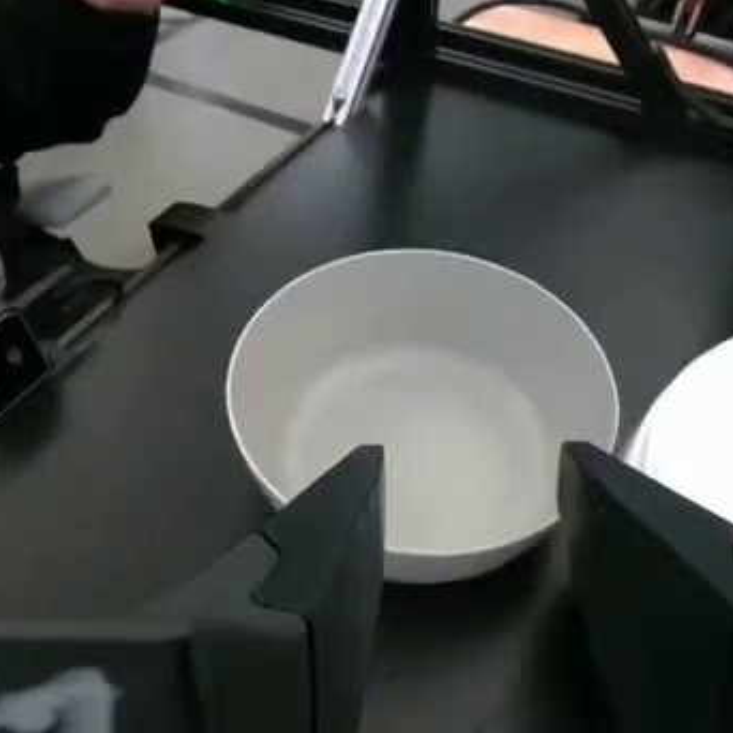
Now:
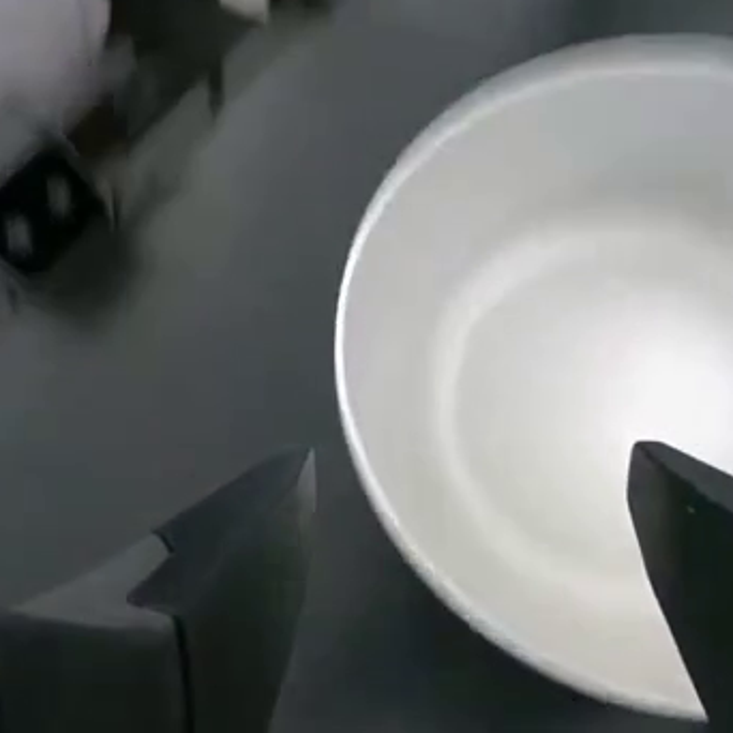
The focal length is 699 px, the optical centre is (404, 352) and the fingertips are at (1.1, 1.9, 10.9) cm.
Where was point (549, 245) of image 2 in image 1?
[358, 366]
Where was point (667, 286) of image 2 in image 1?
[432, 386]
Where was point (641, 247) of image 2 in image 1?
[414, 364]
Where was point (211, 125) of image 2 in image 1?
[115, 316]
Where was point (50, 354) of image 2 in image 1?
out of view
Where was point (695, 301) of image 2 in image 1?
[449, 393]
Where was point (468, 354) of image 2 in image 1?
[311, 439]
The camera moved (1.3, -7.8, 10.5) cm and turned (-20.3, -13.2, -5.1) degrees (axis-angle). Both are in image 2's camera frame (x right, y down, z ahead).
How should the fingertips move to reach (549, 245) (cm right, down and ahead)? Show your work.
Match in image 1: (358, 366)
Lens distortion: small
Without the rotation = (358, 366) rotated by (20.3, 13.2, 5.1) degrees = (534, 110)
Parallax in y = 110 - 245 = -135 px
Pixels from centre = 110 - 352 = -242 px
Depth = (focal length * move down - pixels from centre * move ahead) / parallax = (699 * (-7.8) - (-242) * 10.5) / (-135) = (-5452.2 - (-2541)) / (-135) = -2911.2 / (-135) = 21.6 cm
Right of the camera = (x - centre x) * depth / focal length = (549 - 404) * 21.6 / 699 = 4.5 cm
Down from the camera = (y - centre y) * depth / focal length = (245 - 352) * 21.6 / 699 = -3.3 cm
Offset = (right, down, depth) - fingertips = (4.5, -3.3, 21.6) - (1.1, 1.9, 10.9) = (3.4, -5.2, 10.7) cm
Between the fingers? no
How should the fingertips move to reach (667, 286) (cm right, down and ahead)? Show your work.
Match in image 1: (432, 386)
Lens distortion: small
Without the rotation = (432, 386) rotated by (20.3, 13.2, 5.1) degrees = (613, 137)
Parallax in y = 137 - 286 = -149 px
Pixels from centre = 137 - 352 = -215 px
Depth = (focal length * move down - pixels from centre * move ahead) / parallax = (699 * (-7.8) - (-215) * 10.5) / (-149) = (-5452.2 - (-2257.5)) / (-149) = -3194.7 / (-149) = 21.4 cm
Right of the camera = (x - centre x) * depth / focal length = (667 - 404) * 21.4 / 699 = 8.1 cm
Down from the camera = (y - centre y) * depth / focal length = (286 - 352) * 21.4 / 699 = -2.0 cm
Offset = (right, down, depth) - fingertips = (8.1, -2.0, 21.4) - (1.1, 1.9, 10.9) = (7.0, -3.9, 10.5) cm
Between the fingers? no
